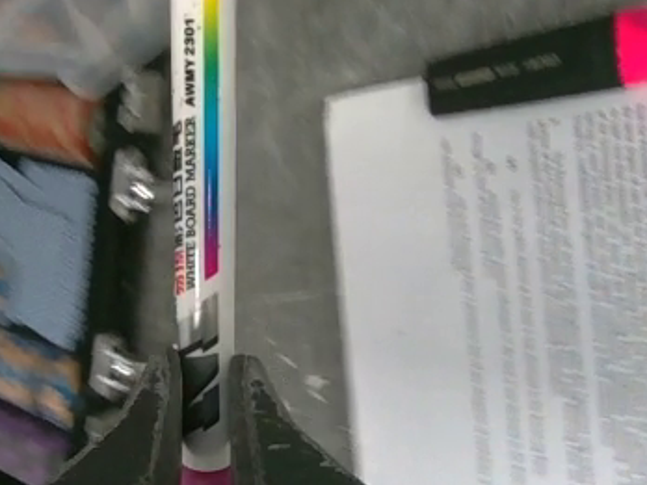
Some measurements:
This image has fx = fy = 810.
The range from the camera to point x=478, y=472 is 14in.
The range from the camera to point x=525, y=183 is 13in.
The range from the camera to point x=279, y=290 is 16in.
The range from the camera to point x=579, y=10 is 13in.
The range from the camera to point x=489, y=2 is 14in.
The range from the camera to point x=573, y=459 is 13in.
The range from the camera to point x=501, y=112 is 14in.
